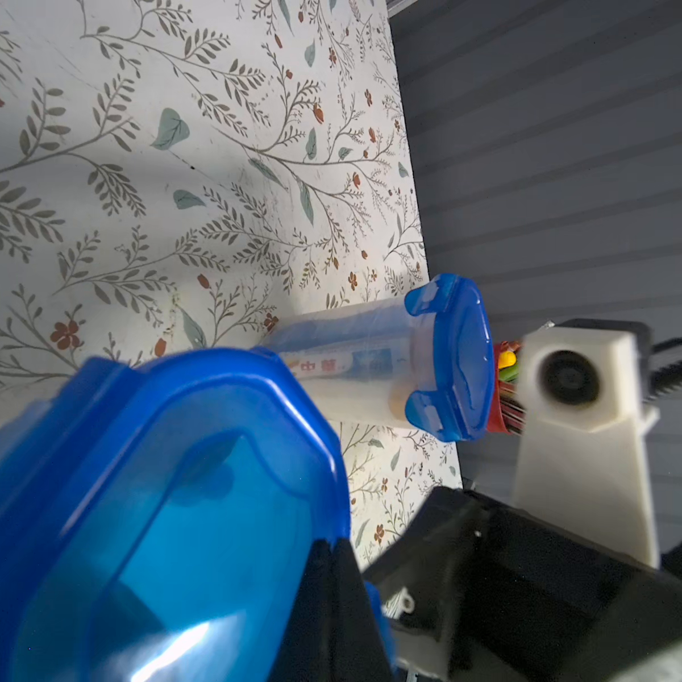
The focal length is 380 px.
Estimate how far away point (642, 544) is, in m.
0.12
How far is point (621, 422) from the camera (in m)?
0.12
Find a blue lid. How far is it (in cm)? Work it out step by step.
Location: (450, 410)
Edge pixels: (450, 274), (450, 441)
Size in pixels = 441 - 274 = 167 px
Real size ≈ 8.4 cm
Depth = focal length · real size / size in pixels = 380 · 8.4 / 167 = 19.1 cm
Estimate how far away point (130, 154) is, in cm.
21.3
